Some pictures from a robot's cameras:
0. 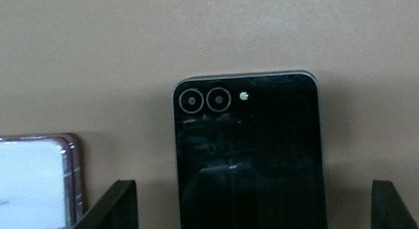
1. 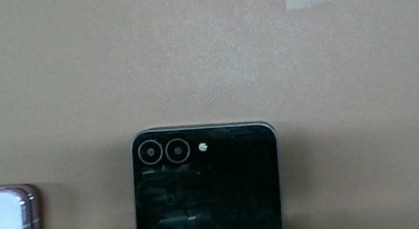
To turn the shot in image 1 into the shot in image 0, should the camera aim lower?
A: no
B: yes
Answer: B
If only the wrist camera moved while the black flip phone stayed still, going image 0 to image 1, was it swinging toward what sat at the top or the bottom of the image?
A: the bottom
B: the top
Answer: B
